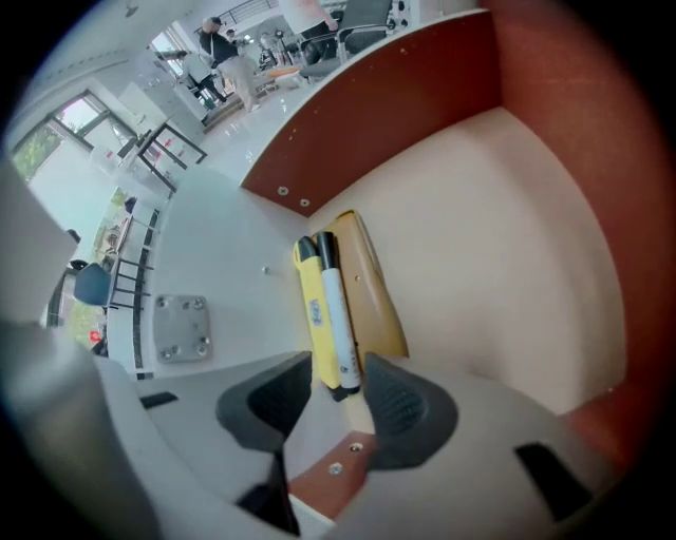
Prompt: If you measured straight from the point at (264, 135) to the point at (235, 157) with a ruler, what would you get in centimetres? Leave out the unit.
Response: 35.9

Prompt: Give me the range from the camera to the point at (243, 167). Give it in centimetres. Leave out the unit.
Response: 107.9

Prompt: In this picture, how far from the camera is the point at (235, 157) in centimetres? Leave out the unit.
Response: 119.1

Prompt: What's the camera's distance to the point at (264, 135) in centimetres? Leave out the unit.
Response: 117.9

